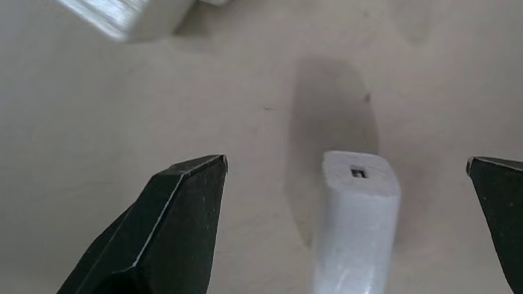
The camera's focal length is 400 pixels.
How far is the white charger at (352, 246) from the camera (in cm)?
13.3
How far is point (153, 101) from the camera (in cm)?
14.5
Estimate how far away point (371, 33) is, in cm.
14.2
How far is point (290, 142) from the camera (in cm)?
15.2
